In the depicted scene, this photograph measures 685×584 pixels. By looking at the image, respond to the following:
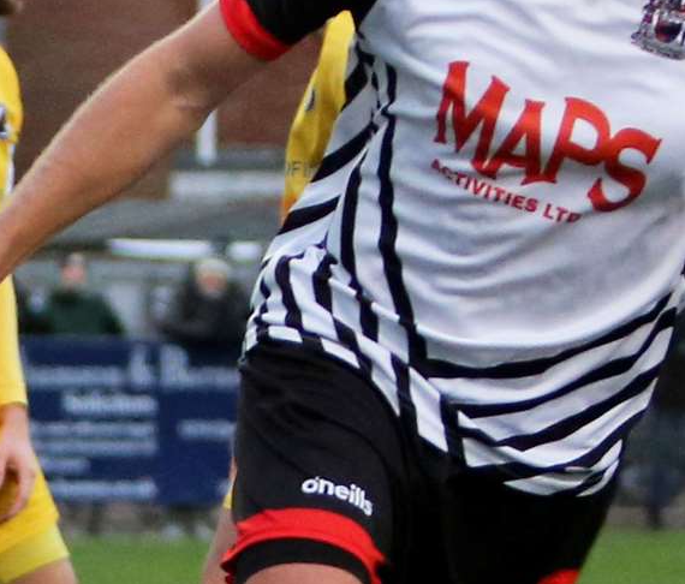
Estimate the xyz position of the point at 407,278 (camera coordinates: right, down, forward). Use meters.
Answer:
(0.11, -0.02, 5.20)

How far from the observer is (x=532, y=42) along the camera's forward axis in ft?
16.9

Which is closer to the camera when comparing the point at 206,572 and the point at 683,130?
the point at 683,130

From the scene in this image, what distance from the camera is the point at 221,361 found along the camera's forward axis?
20752 mm

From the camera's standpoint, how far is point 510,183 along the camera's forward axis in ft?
16.8

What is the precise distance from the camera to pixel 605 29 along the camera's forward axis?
5.16 meters

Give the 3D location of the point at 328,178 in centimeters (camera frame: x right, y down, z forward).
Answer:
(-2, -19, 538)

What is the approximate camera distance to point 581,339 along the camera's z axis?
5.22 m

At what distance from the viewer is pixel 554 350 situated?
5.20 m

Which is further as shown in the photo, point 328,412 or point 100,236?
point 100,236

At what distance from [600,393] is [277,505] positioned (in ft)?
2.06

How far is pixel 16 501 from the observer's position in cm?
792

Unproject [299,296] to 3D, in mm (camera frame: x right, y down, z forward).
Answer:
(-70, 7, 5266)

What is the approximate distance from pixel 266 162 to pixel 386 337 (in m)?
29.2

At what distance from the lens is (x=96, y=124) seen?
5053mm

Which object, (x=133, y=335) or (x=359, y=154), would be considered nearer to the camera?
(x=359, y=154)

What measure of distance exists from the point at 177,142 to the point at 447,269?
1.57ft

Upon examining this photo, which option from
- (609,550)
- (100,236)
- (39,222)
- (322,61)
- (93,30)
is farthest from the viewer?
(93,30)

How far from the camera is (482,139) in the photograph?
16.8 ft

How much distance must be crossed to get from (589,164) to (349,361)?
498mm

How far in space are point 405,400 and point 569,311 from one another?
1.02 ft

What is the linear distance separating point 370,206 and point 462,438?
0.41 m

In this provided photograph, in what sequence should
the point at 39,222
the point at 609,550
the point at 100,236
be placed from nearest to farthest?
the point at 39,222 → the point at 609,550 → the point at 100,236
